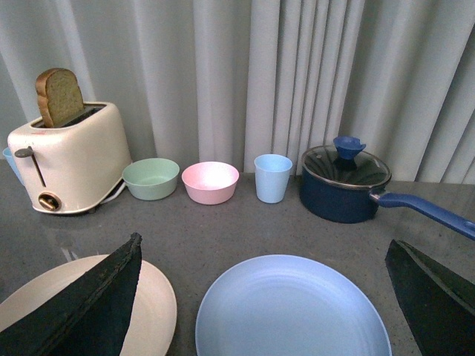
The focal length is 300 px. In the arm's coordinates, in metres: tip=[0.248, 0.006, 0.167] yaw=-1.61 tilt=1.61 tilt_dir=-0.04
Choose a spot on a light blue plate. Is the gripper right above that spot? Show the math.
Light blue plate: at (289, 308)
Where the gripper would land: below the picture
Offset right in the picture ≈ 0.054 m
Offset up in the picture ≈ 0.187 m
Picture right, in the arm's axes = (cos(yaw), sin(yaw)) = (cos(-1.61), sin(-1.61)) = (-0.039, -0.999)
Picture up, in the arm's axes = (-sin(yaw), cos(yaw)) = (0.999, -0.039)
Move = offset right × picture right + offset up × picture up = 0.054 × (-0.039, -0.999) + 0.187 × (0.999, -0.039) = (0.185, -0.061) m
Target = tip + move = (0.248, 0.006) + (0.185, -0.061) = (0.433, -0.055) m
Length of the move = √(0.185² + (-0.061)²) = 0.195 m
Lined up (within 0.02 m)? 0.195 ≥ 0.02, so no
